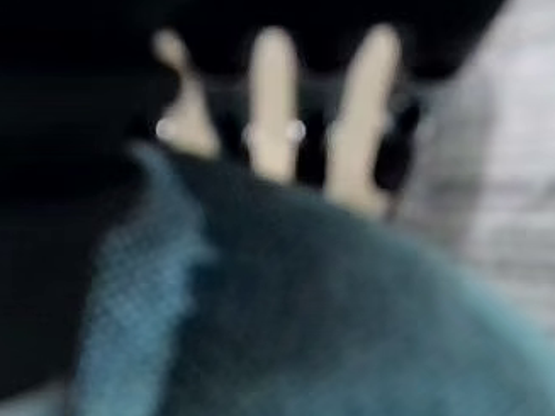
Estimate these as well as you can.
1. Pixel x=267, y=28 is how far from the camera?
Roughly 4.2 inches from the viewpoint.
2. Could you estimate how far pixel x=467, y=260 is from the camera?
Estimated at 14.8 inches.
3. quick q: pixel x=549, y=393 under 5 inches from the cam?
yes
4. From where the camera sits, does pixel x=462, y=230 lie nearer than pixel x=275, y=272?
no
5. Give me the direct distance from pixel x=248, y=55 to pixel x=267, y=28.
0.5 inches
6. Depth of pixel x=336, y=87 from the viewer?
Approximately 5.1 inches.
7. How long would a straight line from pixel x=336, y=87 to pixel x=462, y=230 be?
Around 11.5 inches.
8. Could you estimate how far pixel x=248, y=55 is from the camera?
Close to 4.7 inches.
